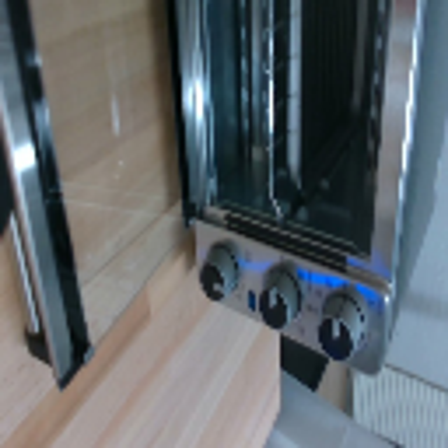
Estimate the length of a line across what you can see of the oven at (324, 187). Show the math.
Actual size ≈ 20.5 cm
Opposite edges: (183, 187), (404, 187)
Size in pixels = 404 − 183 = 221 px
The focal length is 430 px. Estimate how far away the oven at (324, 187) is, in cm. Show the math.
Distance = focal length × actual size / size in pixels = 430 × 20.5 / 221 = 39.9 cm
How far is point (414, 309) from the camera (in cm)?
109.7
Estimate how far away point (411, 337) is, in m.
1.122
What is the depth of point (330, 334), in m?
0.375
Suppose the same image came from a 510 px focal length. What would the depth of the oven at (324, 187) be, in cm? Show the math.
Distance = focal length × actual size / size in pixels = 510 × 20.5 / 221 = 47.3 cm
